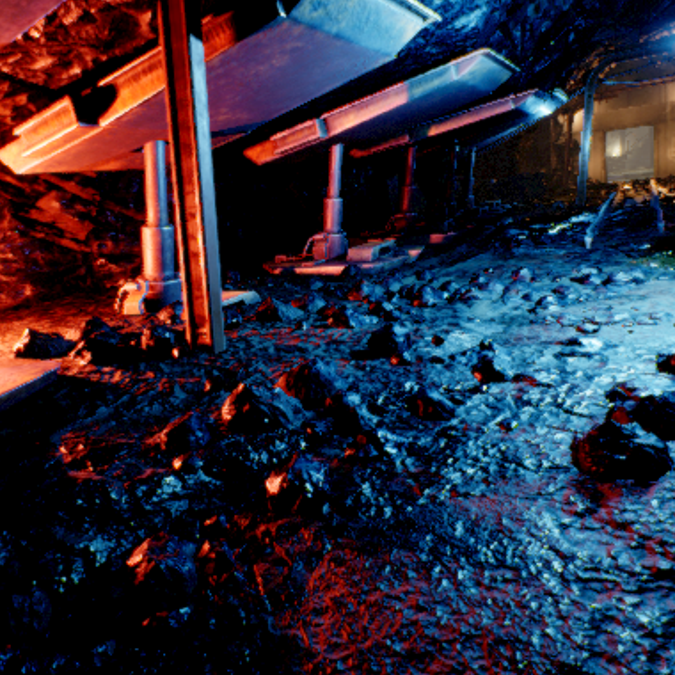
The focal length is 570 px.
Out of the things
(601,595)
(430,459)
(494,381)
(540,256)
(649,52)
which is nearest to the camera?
(601,595)

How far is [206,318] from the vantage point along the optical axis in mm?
3385

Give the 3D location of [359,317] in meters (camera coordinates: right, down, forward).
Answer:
(0.14, -0.16, 3.98)

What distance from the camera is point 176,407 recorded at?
277 centimetres

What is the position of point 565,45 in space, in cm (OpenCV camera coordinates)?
(437, -568, 1102)

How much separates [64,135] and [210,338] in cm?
177

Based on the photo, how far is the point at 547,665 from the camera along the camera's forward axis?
1264 mm

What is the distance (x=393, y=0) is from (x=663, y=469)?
10.2ft

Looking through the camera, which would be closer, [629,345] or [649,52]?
[629,345]

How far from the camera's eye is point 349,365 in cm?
319

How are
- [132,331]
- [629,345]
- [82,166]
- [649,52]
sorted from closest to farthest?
[629,345]
[132,331]
[82,166]
[649,52]

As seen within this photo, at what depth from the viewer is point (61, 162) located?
424 centimetres

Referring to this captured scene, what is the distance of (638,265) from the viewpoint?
6.04 meters

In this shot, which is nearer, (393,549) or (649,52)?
(393,549)

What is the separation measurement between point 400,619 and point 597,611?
453 mm

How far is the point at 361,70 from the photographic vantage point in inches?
171

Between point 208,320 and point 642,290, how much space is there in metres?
3.58

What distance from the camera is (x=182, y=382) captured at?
2.99m

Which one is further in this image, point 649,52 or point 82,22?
point 649,52

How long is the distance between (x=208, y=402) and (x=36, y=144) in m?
2.42

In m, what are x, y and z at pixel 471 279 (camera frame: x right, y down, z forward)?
(1.35, -0.61, 5.91)

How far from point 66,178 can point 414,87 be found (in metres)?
4.04

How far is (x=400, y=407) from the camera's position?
2.70 metres
